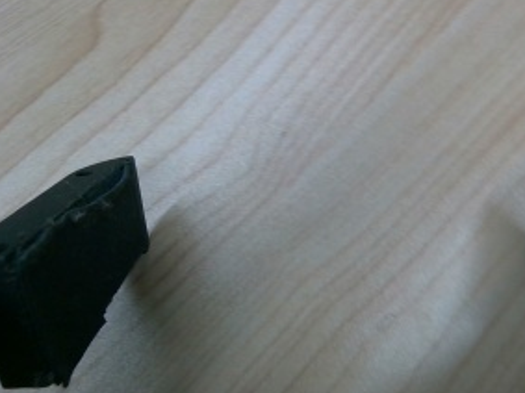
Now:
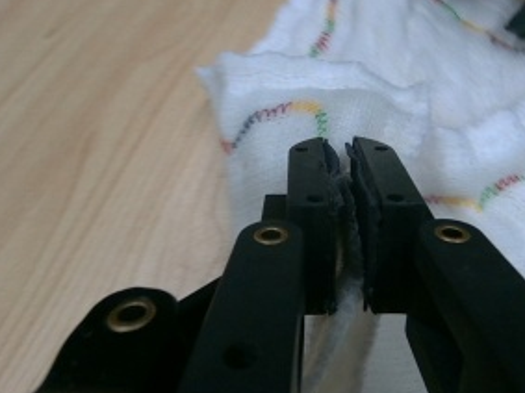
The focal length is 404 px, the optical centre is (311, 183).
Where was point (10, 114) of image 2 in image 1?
out of view
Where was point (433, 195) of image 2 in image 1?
out of view
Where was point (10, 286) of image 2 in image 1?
out of view
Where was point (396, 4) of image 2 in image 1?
out of view
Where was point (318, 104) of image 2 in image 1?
out of view
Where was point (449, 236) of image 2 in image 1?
on the gripper
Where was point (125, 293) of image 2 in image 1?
on the gripper
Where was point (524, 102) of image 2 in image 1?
out of view
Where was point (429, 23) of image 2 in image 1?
out of view
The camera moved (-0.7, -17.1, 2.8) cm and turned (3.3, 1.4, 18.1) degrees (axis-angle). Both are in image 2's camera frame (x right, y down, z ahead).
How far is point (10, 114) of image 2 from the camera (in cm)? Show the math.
Match in image 1: out of view, so can't triangulate
Depth by eye ≈ 18.9 cm
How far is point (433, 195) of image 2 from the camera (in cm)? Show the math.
Match in image 1: out of view, so can't triangulate
Depth by eye ≈ 13.8 cm
